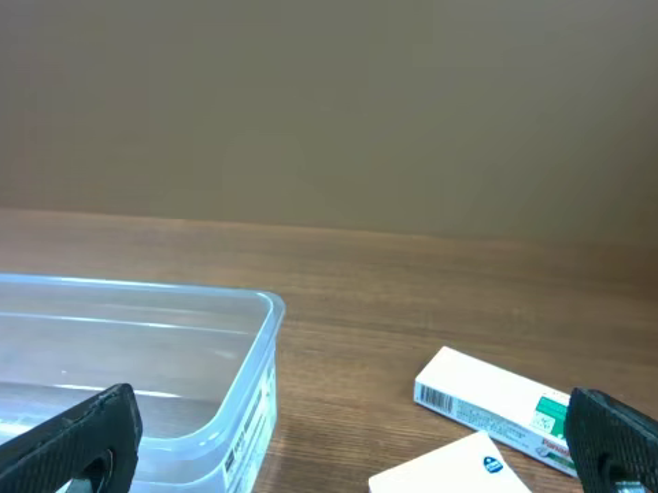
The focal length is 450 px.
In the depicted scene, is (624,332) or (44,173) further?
(44,173)

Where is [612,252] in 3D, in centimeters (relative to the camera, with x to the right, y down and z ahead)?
(37.3, 0.8, 55.6)

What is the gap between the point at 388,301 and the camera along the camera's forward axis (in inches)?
18.61

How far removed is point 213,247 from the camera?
1.995 feet

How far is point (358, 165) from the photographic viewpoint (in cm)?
60.3

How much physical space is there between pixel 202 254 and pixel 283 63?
0.868 feet

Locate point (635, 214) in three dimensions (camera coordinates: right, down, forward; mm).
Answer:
(403, -42, 551)

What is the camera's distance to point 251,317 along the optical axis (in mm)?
301

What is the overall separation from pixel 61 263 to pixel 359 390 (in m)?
0.435

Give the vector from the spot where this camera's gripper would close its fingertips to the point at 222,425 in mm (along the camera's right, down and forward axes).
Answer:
(-56, 48, 115)

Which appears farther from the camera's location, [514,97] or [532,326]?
[514,97]

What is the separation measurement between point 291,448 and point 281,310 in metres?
0.102

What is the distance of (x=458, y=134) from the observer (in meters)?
0.557

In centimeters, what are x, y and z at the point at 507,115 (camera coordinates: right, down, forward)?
(22.2, -16.3, 53.4)

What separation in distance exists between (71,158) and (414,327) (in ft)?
1.903

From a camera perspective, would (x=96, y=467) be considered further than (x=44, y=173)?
No

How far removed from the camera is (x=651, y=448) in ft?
0.217

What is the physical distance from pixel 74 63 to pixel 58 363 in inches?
17.83

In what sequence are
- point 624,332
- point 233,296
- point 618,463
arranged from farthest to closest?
point 624,332 > point 233,296 > point 618,463

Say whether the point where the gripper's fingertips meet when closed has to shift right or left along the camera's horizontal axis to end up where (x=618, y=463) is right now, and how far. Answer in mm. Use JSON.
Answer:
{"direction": "right", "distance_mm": 44}

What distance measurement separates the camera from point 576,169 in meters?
0.544

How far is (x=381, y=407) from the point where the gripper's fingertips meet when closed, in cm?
26.2

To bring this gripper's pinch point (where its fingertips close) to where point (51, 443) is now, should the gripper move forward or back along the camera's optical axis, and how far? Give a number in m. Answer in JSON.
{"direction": "back", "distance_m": 0.023}

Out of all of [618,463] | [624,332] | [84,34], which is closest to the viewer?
[618,463]

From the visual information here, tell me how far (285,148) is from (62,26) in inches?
13.01

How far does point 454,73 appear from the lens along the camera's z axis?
52.6 cm

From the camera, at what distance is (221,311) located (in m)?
0.303
